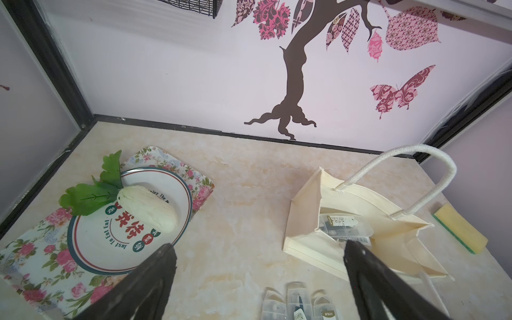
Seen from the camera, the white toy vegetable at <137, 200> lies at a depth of 32.7 centimeters.
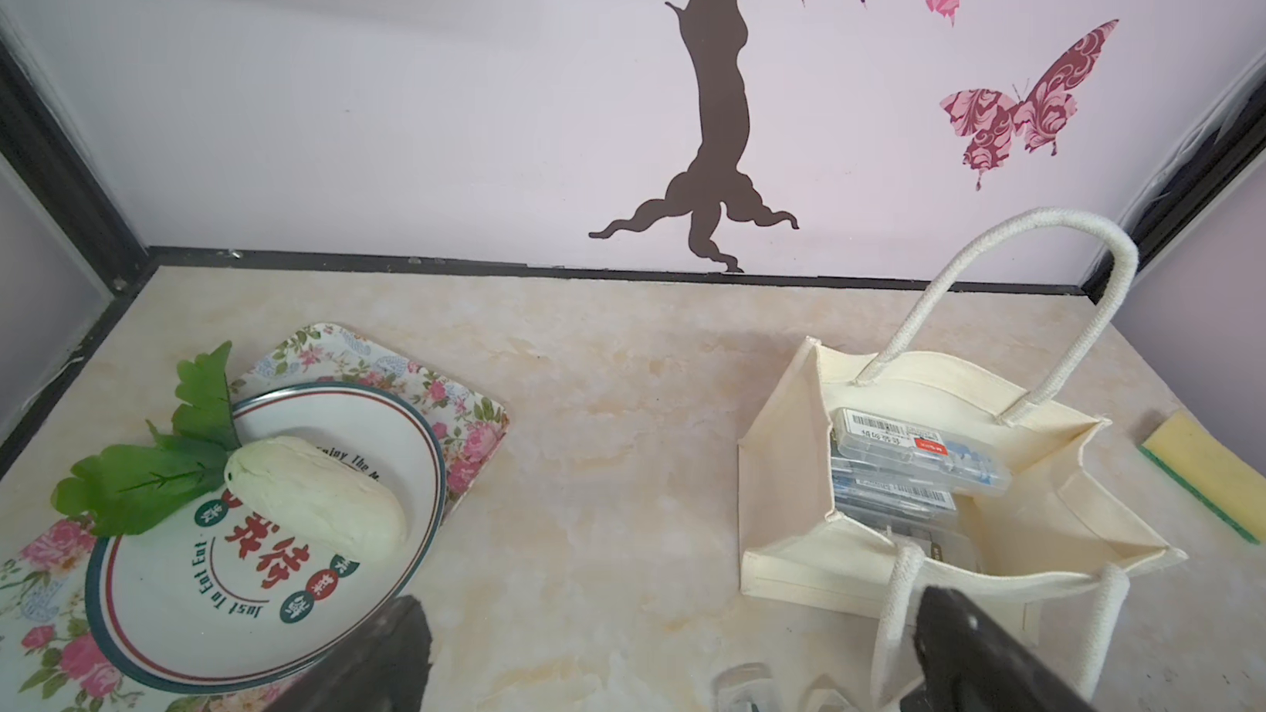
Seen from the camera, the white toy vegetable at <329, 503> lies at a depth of 32.7 centimeters.
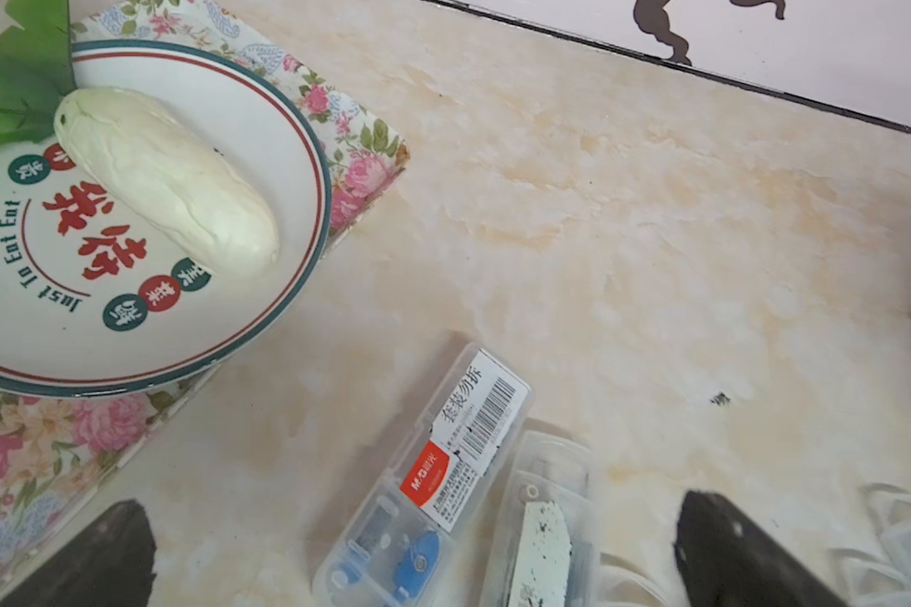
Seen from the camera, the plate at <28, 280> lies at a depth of 25.1 centimeters.
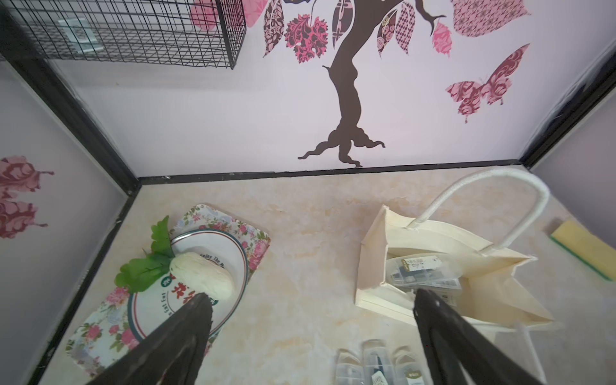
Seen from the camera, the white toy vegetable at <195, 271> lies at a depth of 36.8 centimeters.
